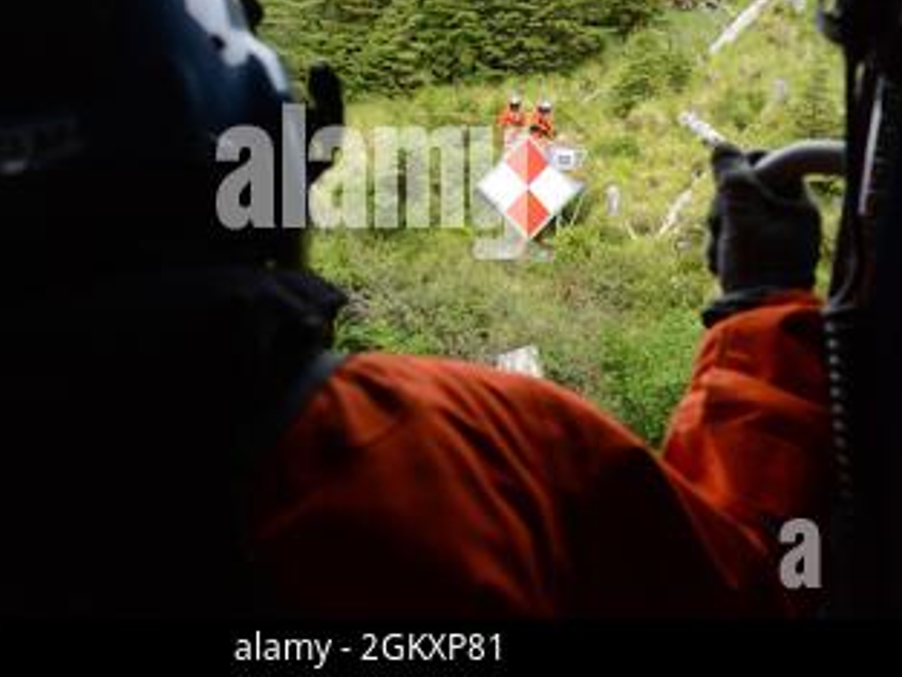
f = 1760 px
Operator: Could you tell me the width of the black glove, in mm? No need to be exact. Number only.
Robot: 100
